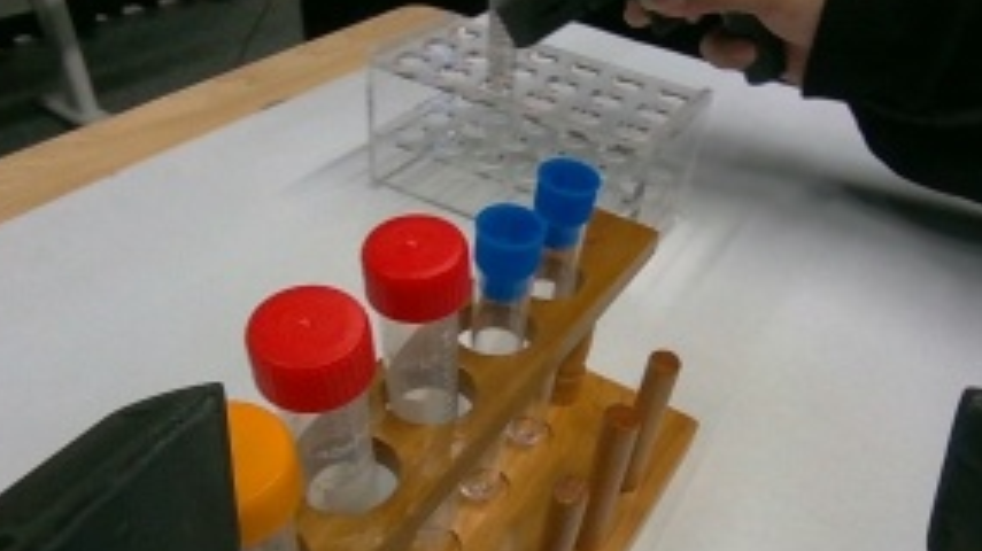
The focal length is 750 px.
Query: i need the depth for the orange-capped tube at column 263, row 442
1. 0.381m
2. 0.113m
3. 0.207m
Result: 2.
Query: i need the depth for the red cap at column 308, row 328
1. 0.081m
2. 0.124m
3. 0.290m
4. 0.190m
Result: 2.
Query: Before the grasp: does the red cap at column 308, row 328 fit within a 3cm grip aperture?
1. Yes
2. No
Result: 1.
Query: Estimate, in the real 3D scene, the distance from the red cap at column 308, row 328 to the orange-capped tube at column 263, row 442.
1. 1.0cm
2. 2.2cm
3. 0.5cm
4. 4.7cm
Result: 2.
